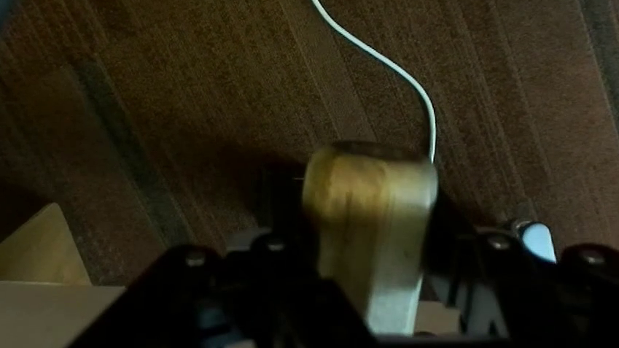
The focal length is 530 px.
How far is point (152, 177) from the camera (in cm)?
99.0
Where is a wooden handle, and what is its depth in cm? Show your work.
Pixel: (368, 196)
Endpoints: (316, 232), (423, 251)
Span in the image = √((423 - 316)² + (251 - 232)²) = 109 px
Actual span ≈ 2.8 cm
Depth = focal length × actual span / span in the image = 530 × 2.8 / 109 = 13.6 cm
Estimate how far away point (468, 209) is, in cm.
108.7
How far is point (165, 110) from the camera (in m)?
0.966
